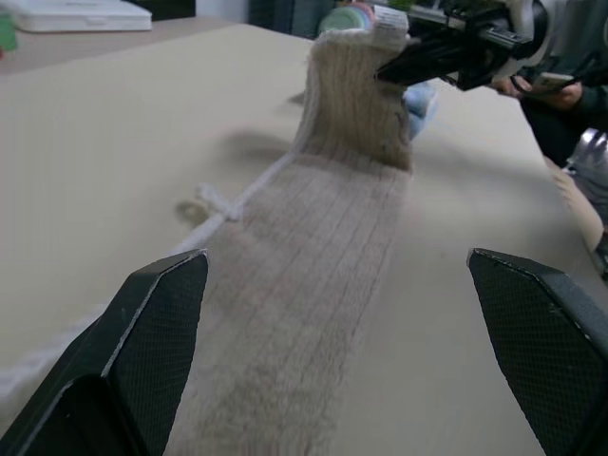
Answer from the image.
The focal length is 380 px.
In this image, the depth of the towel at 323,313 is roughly 19.0 cm.
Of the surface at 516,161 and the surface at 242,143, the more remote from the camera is the surface at 516,161.
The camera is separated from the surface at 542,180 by 40.7 cm.
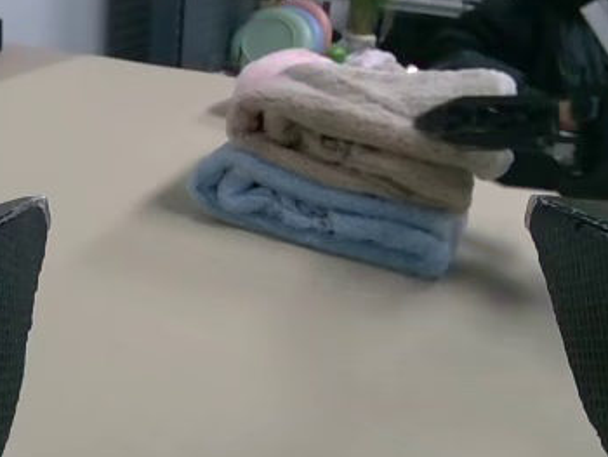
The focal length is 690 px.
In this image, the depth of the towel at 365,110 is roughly 37.2 cm.
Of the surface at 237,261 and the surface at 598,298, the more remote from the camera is the surface at 237,261.
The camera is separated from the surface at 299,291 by 34.0 cm.
